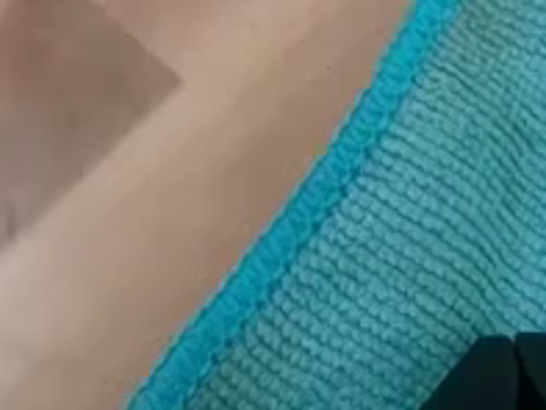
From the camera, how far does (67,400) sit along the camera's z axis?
0.100 metres

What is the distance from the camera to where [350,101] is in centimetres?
11.6

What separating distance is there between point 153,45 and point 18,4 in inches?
0.64

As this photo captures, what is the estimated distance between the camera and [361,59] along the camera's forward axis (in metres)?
0.118

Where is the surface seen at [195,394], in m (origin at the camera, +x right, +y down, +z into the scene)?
(-0.008, 0.021, 0.103)

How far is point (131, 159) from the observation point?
0.360 feet

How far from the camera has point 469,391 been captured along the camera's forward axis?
0.278 feet

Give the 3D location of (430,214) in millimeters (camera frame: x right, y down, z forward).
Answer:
(20, 1, 111)

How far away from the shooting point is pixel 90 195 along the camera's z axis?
0.353 feet

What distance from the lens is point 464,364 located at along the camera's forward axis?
0.092 m

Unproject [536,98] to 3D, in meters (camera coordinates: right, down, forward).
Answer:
(0.036, -0.014, 0.117)

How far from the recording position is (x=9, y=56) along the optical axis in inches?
4.39

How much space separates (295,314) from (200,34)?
3.8 centimetres

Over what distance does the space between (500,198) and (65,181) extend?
0.173ft

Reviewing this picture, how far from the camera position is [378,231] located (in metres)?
0.110
